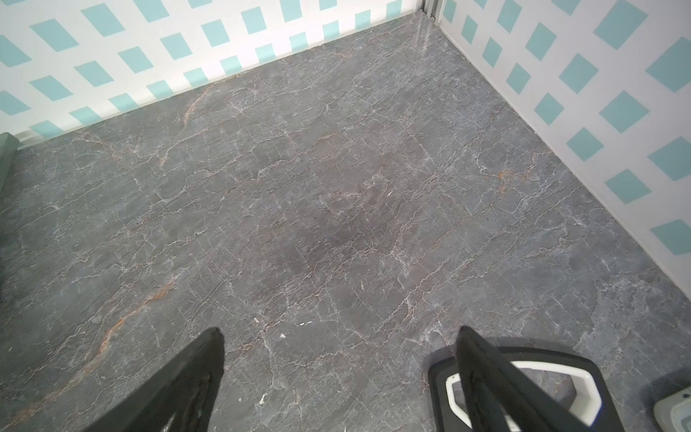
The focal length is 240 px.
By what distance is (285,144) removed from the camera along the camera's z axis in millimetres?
316

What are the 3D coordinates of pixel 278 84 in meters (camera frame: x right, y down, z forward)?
(-0.092, -0.173, 0.364)

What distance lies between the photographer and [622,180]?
27.0cm

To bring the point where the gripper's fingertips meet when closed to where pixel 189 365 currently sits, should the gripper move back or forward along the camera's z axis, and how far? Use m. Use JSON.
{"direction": "back", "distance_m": 0.019}

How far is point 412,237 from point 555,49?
275mm

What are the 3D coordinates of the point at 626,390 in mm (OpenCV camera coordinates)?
(226, 135, 190)

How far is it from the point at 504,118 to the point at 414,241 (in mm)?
197

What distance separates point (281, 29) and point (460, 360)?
18.38 inches

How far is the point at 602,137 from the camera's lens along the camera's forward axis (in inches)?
10.75

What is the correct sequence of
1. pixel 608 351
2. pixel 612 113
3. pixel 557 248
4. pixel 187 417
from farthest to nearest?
pixel 612 113, pixel 557 248, pixel 608 351, pixel 187 417

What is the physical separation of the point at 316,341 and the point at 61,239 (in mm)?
324

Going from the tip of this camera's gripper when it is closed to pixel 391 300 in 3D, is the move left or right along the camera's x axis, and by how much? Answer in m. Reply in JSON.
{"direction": "right", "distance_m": 0.050}

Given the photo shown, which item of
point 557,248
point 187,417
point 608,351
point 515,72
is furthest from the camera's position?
point 515,72

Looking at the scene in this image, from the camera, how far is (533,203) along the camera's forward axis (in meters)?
0.258

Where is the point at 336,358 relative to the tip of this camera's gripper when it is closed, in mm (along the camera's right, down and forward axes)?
(-2, 75, 121)

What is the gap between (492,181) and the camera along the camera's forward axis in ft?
0.890

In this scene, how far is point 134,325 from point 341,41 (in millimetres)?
444

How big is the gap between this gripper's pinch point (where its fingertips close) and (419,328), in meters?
0.154

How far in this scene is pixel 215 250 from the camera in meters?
0.265

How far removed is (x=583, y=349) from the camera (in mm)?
203

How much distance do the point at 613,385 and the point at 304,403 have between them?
0.816 ft

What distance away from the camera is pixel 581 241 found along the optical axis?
0.781ft

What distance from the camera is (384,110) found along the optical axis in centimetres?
32.6

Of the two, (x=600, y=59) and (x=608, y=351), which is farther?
(x=600, y=59)

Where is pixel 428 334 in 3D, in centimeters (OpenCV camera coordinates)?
(8.0, 10.7, 21.7)

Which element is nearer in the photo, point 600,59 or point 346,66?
point 600,59

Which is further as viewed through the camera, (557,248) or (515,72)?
(515,72)
